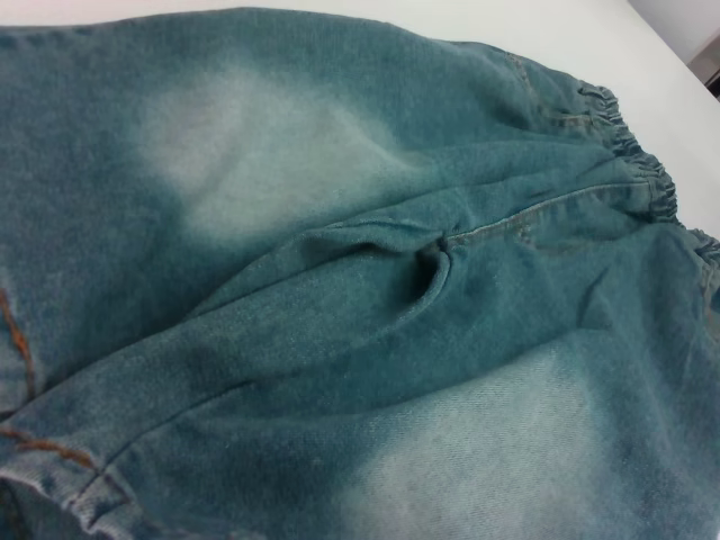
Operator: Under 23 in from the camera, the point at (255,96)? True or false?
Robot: true
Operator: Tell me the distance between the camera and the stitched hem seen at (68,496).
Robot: 8.2 in
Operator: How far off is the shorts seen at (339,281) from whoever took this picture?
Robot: 11.7 in
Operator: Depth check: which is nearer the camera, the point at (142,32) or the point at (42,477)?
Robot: the point at (42,477)
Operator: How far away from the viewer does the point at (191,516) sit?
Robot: 8.9 in
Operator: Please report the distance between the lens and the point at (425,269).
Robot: 13.6 in
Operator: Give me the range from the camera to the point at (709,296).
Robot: 18.0 in
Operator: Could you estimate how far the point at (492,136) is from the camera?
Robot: 18.2 in
